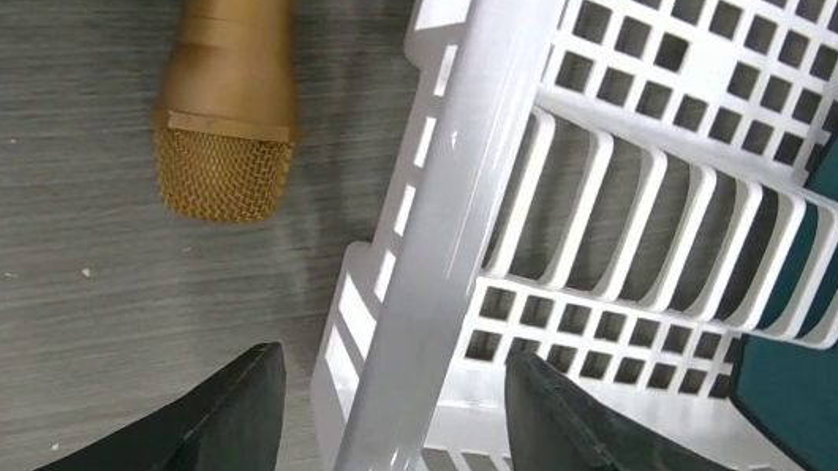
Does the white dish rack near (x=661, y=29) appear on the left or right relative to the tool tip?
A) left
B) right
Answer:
B) right
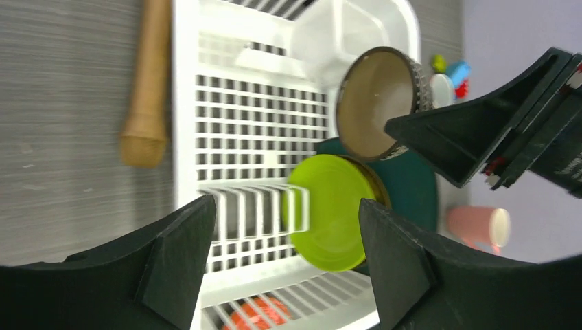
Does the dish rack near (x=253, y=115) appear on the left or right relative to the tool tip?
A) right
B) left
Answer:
B) left
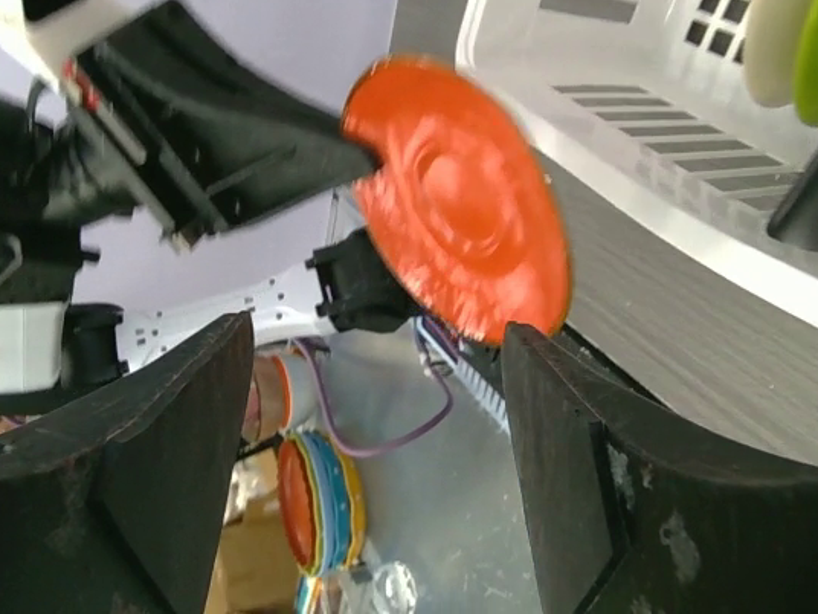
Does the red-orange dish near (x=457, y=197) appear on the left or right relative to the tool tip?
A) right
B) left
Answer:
A) right
